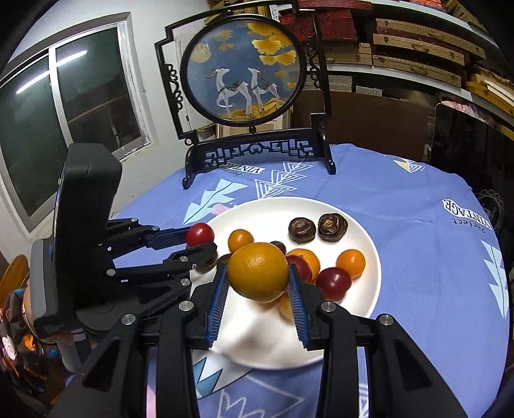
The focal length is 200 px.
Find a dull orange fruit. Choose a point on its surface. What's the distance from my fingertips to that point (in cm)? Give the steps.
Where the fingertips would meet: pixel (260, 273), depth ≈ 12.9 cm
Dull orange fruit: pixel (257, 273), depth ≈ 10.2 cm
Ahead = object depth − fingertip depth = 10.2 − 12.9 = -2.7 cm
Right of the fingertips ≈ -0.1 cm
Down from the fingertips ≈ -0.8 cm
Distance = √(ahead² + right² + down²) = √((-2.7)² + (-0.1)² + (-0.8)²) = 2.8 cm
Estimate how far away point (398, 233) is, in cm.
26.1
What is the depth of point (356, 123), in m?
0.93
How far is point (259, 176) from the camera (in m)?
0.47
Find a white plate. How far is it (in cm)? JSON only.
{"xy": [256, 337], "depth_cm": 18.6}
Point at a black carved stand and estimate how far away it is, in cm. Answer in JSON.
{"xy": [304, 142], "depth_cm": 47.9}
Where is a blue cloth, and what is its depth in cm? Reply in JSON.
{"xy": [414, 218], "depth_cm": 27.3}
